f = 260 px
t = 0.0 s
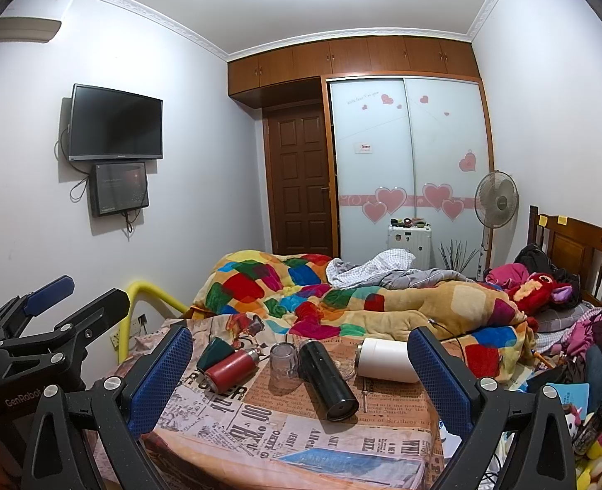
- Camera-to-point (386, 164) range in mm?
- 2139 millimetres
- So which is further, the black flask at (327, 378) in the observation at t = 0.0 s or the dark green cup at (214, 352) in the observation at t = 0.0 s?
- the dark green cup
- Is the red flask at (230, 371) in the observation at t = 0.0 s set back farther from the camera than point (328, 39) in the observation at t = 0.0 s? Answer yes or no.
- no
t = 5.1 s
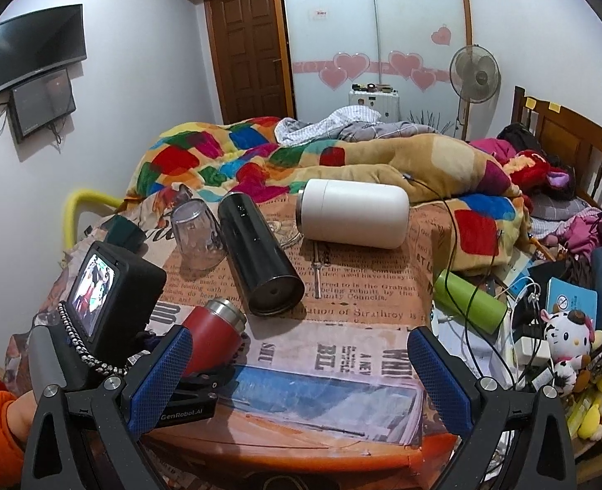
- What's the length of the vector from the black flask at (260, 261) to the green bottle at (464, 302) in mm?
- 381 millimetres
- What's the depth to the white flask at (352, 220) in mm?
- 302 millimetres
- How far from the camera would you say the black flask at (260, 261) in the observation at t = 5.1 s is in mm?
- 263 millimetres
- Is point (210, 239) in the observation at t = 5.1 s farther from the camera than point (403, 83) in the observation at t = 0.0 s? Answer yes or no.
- no
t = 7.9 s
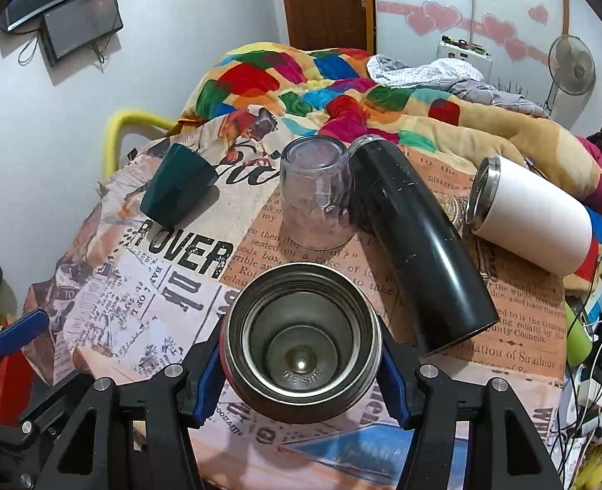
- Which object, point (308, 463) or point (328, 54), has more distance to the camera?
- point (328, 54)
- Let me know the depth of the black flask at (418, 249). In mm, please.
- 163 millimetres
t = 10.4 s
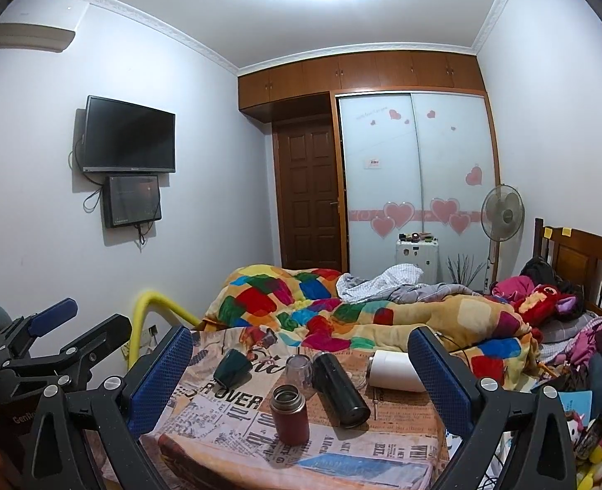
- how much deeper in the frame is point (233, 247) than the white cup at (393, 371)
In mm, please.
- 2010 millimetres
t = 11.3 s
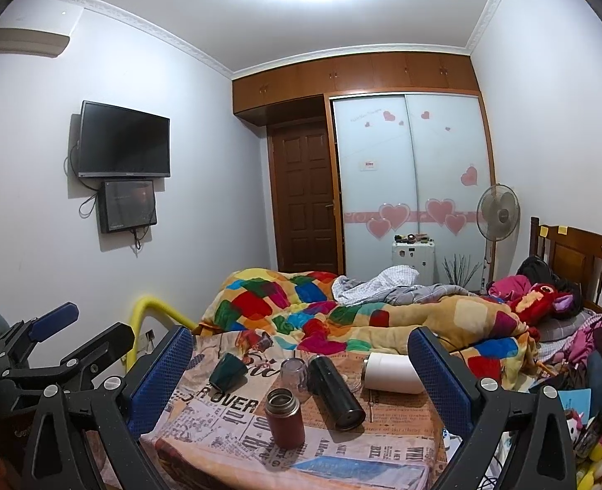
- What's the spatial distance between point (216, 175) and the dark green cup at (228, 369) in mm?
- 2066 millimetres
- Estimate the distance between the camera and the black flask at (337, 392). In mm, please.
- 434 millimetres
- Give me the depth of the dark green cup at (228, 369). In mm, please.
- 538 millimetres
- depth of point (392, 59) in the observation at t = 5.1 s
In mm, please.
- 1542 millimetres
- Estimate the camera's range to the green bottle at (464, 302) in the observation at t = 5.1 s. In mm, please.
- 398 millimetres
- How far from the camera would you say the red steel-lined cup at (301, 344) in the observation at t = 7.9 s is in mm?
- 89 millimetres
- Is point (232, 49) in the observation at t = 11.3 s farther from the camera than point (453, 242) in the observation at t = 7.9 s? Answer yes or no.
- yes
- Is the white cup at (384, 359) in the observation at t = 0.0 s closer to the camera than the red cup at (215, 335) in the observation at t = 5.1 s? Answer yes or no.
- no
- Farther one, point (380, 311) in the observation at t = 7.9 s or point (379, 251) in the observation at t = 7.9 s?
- point (379, 251) in the observation at t = 7.9 s
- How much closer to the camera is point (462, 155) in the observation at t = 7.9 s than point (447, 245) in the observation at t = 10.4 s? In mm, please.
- 1638 millimetres
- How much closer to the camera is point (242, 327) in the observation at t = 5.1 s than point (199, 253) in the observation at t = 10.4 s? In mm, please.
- 1721 millimetres
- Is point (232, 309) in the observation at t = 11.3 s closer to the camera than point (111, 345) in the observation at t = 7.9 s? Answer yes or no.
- no
